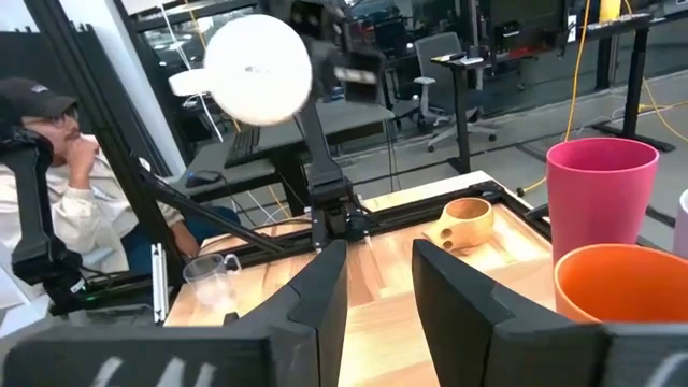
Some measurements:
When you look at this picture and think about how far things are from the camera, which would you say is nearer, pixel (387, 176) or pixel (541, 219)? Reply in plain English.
In the comparison between pixel (387, 176) and pixel (541, 219), the closer to the camera is pixel (541, 219).
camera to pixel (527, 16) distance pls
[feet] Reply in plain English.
By my estimate, pixel (527, 16) is 6.9 ft from the camera.
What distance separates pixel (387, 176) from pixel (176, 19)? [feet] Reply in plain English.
Taking depth into account, pixel (387, 176) and pixel (176, 19) are 8.7 ft apart.
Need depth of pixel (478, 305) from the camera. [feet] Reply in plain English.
The depth of pixel (478, 305) is 0.2 ft.
